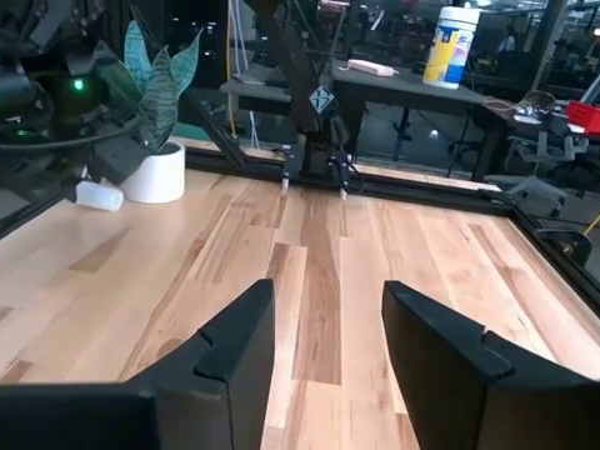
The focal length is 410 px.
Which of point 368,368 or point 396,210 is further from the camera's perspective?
point 396,210

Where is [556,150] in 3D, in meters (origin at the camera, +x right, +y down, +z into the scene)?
(1.970, -0.571, 3.093)

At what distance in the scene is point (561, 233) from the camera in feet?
2.081

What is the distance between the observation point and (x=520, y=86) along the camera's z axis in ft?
10.604

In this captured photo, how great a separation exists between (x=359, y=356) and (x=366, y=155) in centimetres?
353.7

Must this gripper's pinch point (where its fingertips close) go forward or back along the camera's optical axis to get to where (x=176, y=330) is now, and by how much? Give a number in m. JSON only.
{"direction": "forward", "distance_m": 0.266}

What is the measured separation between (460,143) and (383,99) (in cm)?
238.3

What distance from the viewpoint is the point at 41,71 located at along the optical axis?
389 mm

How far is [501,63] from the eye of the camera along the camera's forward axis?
3198mm

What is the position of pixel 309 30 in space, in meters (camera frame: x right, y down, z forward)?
(0.014, -0.294, 0.609)

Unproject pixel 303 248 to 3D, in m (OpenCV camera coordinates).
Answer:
(0.004, 0.031, 0.544)

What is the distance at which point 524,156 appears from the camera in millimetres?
3267

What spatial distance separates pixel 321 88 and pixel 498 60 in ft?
10.339

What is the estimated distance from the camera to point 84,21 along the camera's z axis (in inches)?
15.47

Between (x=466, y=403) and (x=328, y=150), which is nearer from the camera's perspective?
(x=466, y=403)

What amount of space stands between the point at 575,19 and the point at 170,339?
12.512 ft

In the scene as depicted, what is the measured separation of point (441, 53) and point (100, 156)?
1.033 m

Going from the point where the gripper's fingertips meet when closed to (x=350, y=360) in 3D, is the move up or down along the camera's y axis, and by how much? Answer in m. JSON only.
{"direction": "down", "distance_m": 0.106}

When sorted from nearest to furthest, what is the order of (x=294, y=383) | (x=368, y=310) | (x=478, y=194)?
(x=294, y=383) < (x=368, y=310) < (x=478, y=194)

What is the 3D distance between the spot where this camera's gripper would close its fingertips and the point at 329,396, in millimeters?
253

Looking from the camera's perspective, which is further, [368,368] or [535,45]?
[535,45]

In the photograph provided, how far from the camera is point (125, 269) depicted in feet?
1.477

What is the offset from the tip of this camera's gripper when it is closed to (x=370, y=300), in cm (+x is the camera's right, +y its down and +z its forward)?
(7.0, 6.7, 34.9)

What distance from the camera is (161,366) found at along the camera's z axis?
0.062 meters

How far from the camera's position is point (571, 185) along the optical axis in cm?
347.1

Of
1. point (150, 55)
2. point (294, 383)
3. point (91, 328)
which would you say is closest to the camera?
point (294, 383)

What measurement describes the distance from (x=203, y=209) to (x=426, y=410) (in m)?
0.558
